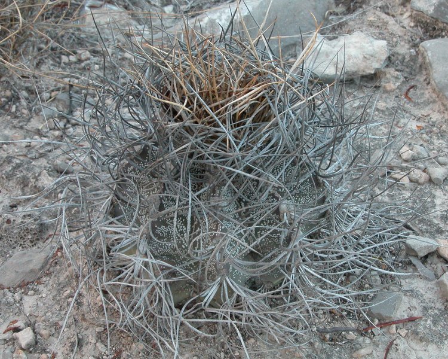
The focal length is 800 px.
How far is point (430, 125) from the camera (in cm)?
81.2
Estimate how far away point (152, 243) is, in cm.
59.0
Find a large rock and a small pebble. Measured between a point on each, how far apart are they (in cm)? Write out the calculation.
Large rock: at (347, 57), depth ≈ 86.0 cm
Small pebble: at (420, 246), depth ≈ 66.5 cm
Difference across the image ≈ 18.9 cm
Depth difference = 86.0 - 66.5 = 19.5 cm
Straight-line distance = √(difference across the image² + depth difference²) = √(18.9² + 19.5²) = 27.2 cm
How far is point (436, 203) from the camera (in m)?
0.722
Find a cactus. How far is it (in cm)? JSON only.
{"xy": [227, 194], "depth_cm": 57.8}
